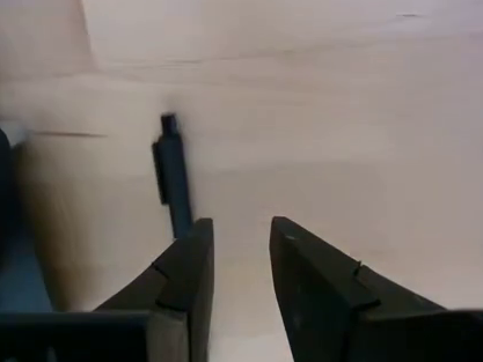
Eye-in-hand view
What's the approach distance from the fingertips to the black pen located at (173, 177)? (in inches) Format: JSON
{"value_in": 2.4}
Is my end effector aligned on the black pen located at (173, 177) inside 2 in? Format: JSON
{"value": true}
